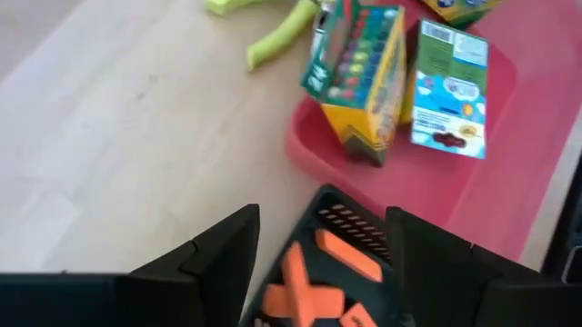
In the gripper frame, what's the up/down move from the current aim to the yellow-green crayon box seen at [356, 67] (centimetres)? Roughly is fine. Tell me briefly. 5 cm up relative to the gripper axis.
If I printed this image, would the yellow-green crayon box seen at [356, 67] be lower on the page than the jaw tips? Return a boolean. False.
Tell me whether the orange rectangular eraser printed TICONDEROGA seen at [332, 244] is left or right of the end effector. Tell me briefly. Going by the photo, right.
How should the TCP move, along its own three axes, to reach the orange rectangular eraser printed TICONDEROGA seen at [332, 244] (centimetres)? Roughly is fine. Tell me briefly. It's 2 cm right, 8 cm down and 10 cm forward.
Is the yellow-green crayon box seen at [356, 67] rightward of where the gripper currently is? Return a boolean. True
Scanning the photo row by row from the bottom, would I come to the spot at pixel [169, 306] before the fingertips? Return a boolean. True.
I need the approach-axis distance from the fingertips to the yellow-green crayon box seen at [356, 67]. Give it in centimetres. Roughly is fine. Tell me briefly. 8 cm.
